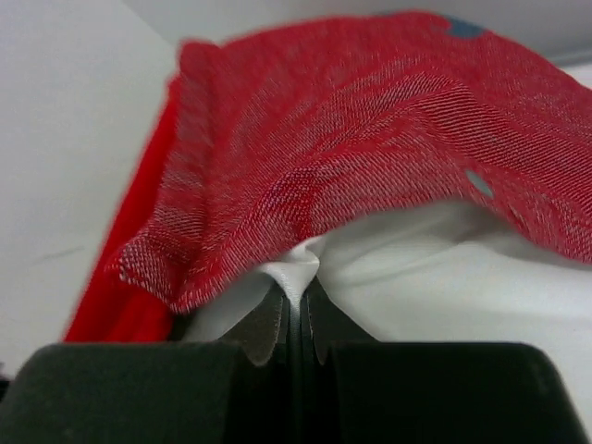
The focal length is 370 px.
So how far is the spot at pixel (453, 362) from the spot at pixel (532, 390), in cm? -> About 0.7 cm, straight-line.
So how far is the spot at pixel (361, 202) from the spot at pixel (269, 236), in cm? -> About 3.6 cm, straight-line.
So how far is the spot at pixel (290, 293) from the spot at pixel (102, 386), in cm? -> About 8.7 cm, straight-line.
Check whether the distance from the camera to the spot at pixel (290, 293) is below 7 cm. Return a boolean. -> False
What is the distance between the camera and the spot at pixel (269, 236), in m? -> Around 0.135 m.
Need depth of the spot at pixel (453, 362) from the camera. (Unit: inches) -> 1.3 in from the camera.
